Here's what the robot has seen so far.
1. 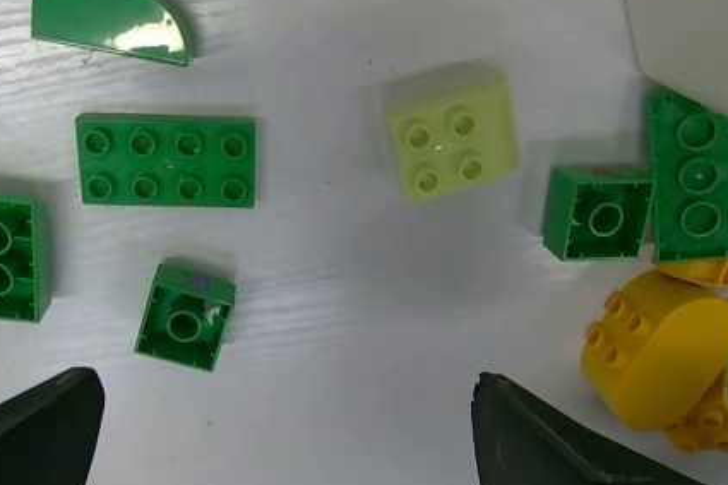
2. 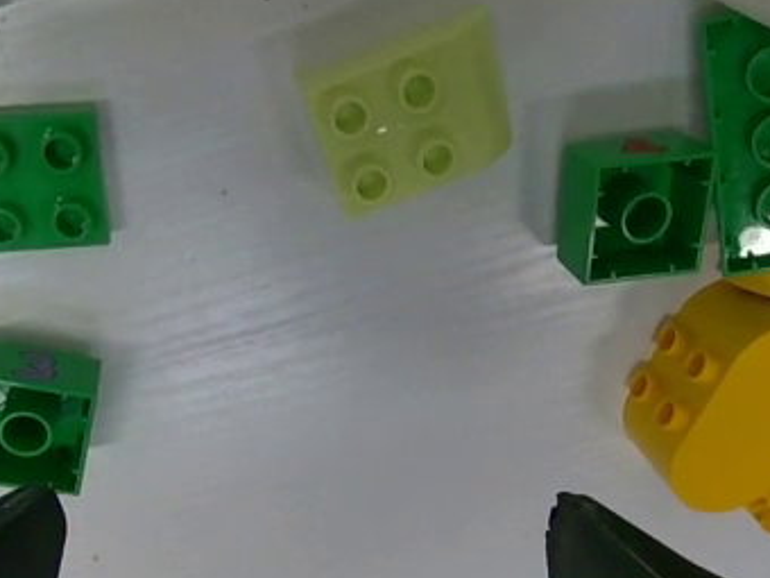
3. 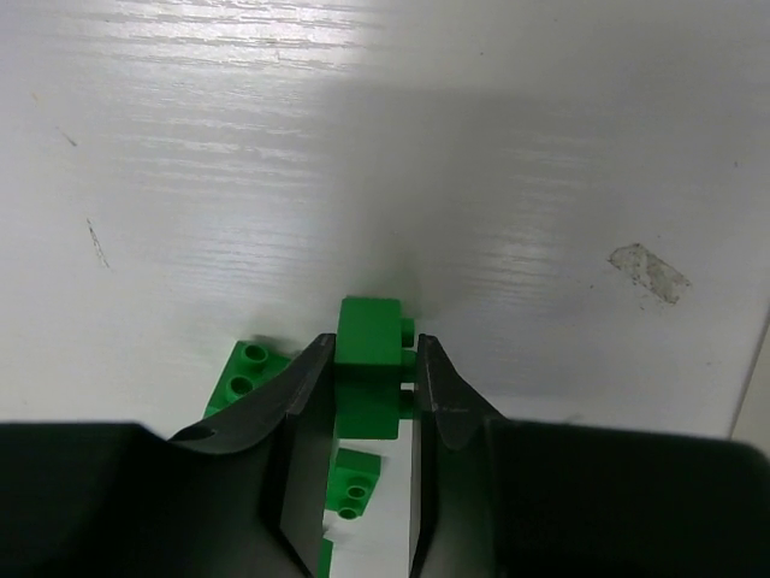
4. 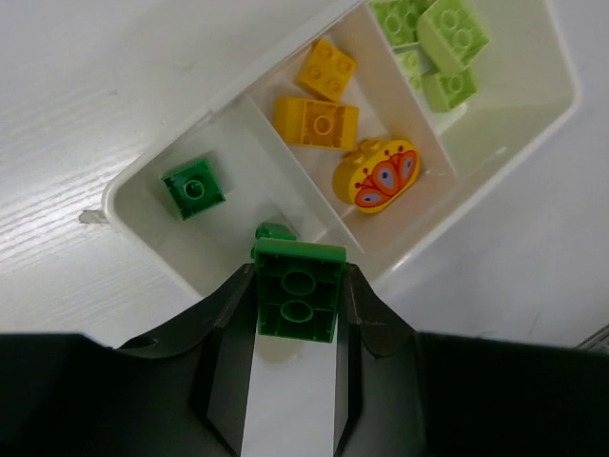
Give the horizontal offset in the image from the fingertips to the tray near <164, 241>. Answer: The side-to-side move that centers the gripper on the tray near <164, 241> is 7 cm to the left.
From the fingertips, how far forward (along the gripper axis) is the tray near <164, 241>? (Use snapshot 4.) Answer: The gripper's remaining advance to be level with the tray near <164, 241> is 3 cm.
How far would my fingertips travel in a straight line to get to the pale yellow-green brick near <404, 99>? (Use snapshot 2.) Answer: The gap between the jaw tips and the pale yellow-green brick near <404, 99> is about 10 cm.
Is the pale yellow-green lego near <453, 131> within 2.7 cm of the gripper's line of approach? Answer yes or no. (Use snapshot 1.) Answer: no
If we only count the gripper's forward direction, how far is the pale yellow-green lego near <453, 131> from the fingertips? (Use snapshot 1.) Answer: The fingertips would draw level with the pale yellow-green lego near <453, 131> after a forward move of 11 cm.
